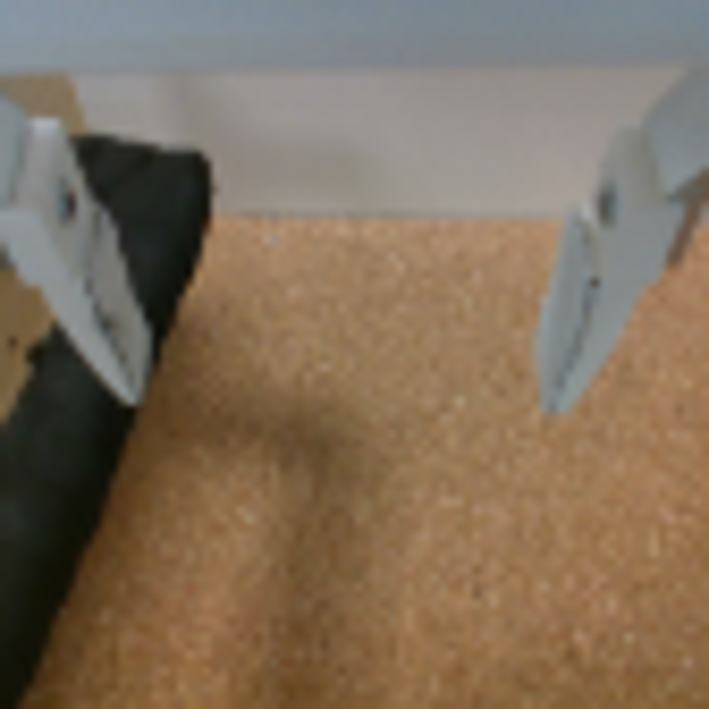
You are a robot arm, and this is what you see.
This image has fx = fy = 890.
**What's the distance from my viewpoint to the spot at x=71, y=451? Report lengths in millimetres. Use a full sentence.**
From the lens, the spot at x=71, y=451 is about 217 millimetres away.

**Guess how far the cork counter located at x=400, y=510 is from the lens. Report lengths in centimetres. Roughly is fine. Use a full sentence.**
Measured from the camera, the cork counter located at x=400, y=510 is 39 centimetres away.

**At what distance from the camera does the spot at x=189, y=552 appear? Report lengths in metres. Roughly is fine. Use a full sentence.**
Relative to the camera, the spot at x=189, y=552 sits at a depth of 0.38 metres.

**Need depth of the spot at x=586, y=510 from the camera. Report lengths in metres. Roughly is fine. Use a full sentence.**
The distance between the lens and the spot at x=586, y=510 is 0.38 metres.

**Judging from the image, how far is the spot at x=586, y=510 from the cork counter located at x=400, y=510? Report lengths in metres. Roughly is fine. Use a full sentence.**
Measured point to point, the spot at x=586, y=510 and the cork counter located at x=400, y=510 are 0.08 metres apart.

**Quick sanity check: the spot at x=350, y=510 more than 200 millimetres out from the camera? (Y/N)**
Y

